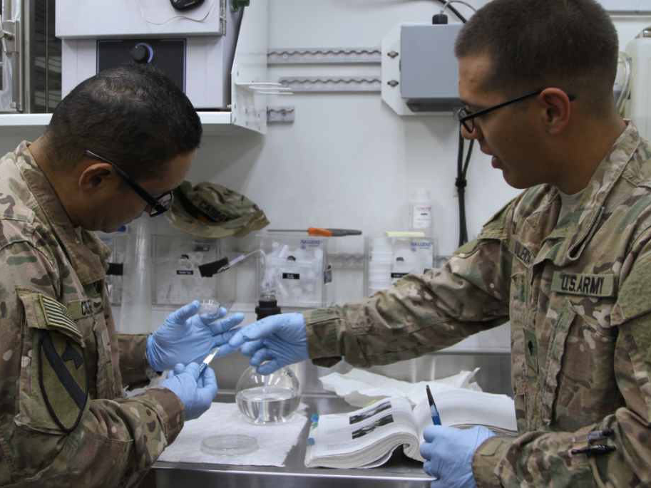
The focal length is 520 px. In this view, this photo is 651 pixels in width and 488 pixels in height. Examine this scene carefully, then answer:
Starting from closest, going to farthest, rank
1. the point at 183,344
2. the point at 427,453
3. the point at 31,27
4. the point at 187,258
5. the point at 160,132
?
the point at 160,132, the point at 427,453, the point at 183,344, the point at 31,27, the point at 187,258

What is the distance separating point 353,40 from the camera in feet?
6.33

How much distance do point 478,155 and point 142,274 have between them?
1320 mm

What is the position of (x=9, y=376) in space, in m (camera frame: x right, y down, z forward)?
(-0.45, 0.19, 0.75)

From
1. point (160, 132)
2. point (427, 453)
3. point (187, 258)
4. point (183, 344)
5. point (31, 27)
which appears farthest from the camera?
point (187, 258)

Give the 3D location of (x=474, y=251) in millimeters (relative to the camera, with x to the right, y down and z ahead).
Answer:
(372, 18, 1292)

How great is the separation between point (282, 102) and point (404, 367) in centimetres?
107

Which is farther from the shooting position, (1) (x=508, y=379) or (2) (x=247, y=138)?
(2) (x=247, y=138)

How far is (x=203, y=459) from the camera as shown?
1.19 meters

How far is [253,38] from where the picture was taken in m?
1.72

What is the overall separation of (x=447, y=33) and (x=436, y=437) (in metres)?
1.19

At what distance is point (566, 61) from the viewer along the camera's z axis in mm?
856

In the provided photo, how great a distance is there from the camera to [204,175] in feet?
6.65

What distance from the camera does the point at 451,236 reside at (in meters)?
1.97

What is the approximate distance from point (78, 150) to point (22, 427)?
45 cm

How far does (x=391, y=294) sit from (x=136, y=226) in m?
1.05

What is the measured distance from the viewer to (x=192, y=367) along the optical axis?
1.27 m

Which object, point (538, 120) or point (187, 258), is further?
point (187, 258)

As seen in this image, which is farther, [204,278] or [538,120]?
[204,278]

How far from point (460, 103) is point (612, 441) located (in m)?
1.25

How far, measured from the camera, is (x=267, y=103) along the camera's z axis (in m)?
1.98

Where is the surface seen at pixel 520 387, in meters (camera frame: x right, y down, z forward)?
(0.40, 0.29, 1.06)

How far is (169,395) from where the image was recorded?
1085mm
